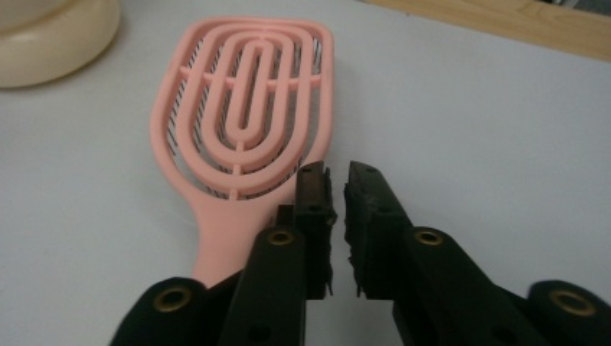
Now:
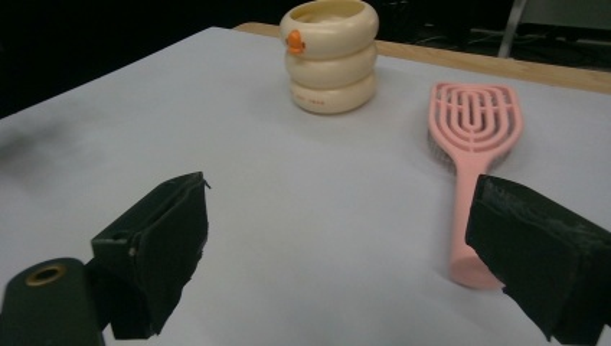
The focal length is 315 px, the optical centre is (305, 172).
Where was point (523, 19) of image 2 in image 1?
out of view
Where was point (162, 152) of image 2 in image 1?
out of view
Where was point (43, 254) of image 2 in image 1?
out of view
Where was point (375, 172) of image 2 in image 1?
[67, 238]
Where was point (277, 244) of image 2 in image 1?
out of view
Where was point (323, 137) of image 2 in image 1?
out of view
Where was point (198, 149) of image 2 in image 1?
out of view
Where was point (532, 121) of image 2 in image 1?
[372, 88]
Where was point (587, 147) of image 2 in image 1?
[442, 140]
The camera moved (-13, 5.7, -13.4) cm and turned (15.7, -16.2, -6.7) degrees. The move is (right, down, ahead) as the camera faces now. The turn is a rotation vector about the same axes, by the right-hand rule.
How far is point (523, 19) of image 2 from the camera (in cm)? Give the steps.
In image 1: out of view, so can't triangulate
Depth by eye ≈ 138.9 cm
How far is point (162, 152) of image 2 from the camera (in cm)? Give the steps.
In image 1: out of view, so can't triangulate
Depth by eye ≈ 34.2 cm
